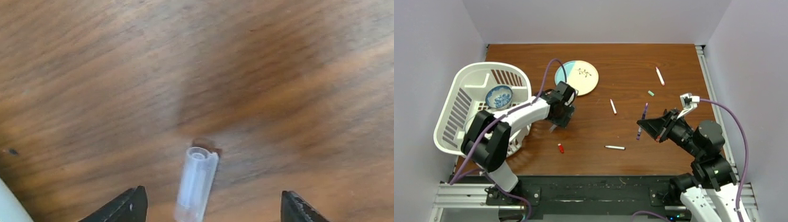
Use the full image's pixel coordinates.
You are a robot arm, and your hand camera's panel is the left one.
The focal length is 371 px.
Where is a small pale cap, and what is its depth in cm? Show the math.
Location: (195, 185)
Edges: (180, 183), (210, 188)
Span in pixels = sqrt((210 - 180)^2 + (188 - 183)^2) = 30 px
Real span: about 1.5 cm
Distance = focal length * real span / span in pixels = 371 * 1.5 / 30 = 18.6 cm
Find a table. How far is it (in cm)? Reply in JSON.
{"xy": [350, 48], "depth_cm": 14.3}
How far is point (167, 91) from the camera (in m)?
0.164
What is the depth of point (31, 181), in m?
0.201
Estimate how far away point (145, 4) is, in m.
0.148
